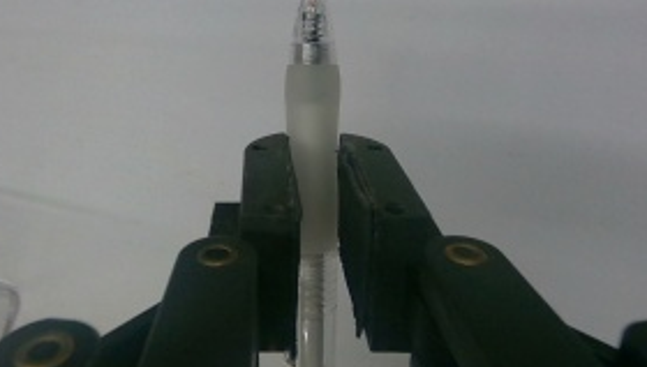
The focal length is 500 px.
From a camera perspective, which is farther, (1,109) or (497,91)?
(1,109)

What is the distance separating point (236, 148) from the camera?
20.5 centimetres

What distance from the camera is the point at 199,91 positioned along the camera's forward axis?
0.22 m

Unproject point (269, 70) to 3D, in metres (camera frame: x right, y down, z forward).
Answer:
(-0.023, -0.048, 0.210)

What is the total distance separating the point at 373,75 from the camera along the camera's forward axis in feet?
0.65

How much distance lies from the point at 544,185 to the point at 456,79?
0.05 metres

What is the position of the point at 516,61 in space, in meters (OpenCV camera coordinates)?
(0.069, -0.044, 0.186)

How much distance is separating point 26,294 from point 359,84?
0.563ft

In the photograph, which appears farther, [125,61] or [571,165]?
[125,61]

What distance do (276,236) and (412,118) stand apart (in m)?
0.13

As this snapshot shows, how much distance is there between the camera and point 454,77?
19.0cm

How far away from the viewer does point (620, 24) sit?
18.1 cm

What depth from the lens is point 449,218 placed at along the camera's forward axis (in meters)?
0.18

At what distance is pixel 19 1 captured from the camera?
10.47 inches

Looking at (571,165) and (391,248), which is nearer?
(391,248)

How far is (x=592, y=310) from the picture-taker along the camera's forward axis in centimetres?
16.4

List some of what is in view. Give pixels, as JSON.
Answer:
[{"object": "pen", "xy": [313, 88]}]
